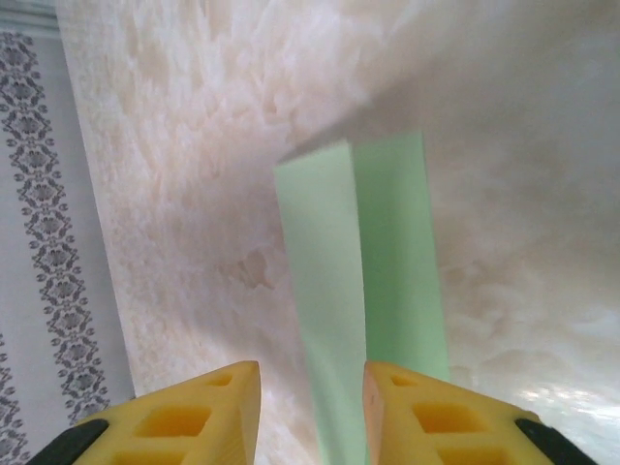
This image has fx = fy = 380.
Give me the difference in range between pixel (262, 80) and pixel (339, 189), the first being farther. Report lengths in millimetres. 34
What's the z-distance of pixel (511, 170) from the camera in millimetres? 122
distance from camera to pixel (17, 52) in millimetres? 664
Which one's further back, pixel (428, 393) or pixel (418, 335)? pixel (418, 335)
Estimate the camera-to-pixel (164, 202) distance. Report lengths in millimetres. 383
